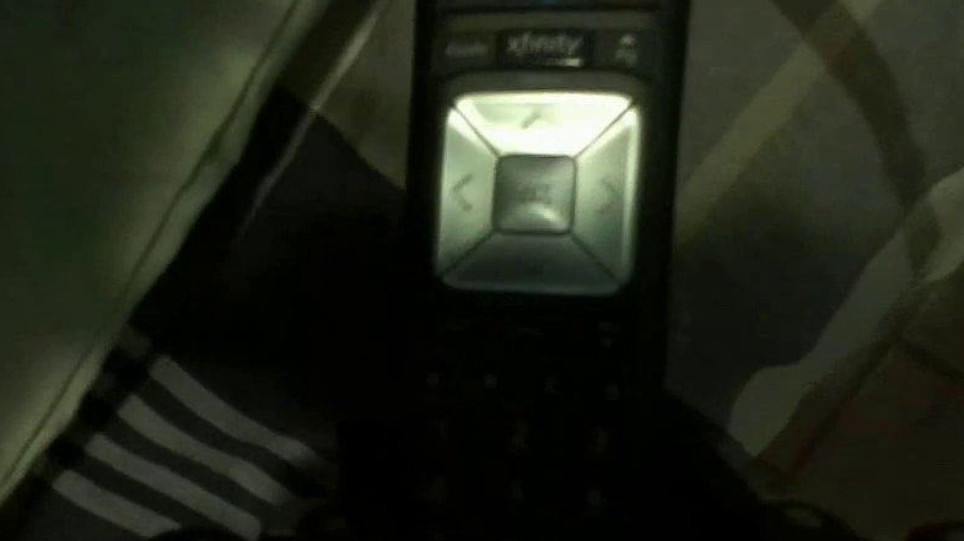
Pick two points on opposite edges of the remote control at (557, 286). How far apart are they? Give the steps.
Actual span ≈ 4.1 cm
Edges: (400, 277), (664, 293)
Span in the image = √((664 − 400)² + (293 − 277)²) = 264 px
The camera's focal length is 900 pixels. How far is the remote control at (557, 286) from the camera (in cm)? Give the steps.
Distance = focal length × actual span / span in the image = 900 × 4.1 / 264 = 14.0 cm
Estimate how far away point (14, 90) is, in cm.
13.3
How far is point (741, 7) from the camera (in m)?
0.173
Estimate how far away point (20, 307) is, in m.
0.148
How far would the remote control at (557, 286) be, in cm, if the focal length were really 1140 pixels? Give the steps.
Distance = focal length × actual span / span in the image = 1140 × 4.1 / 264 = 17.7 cm
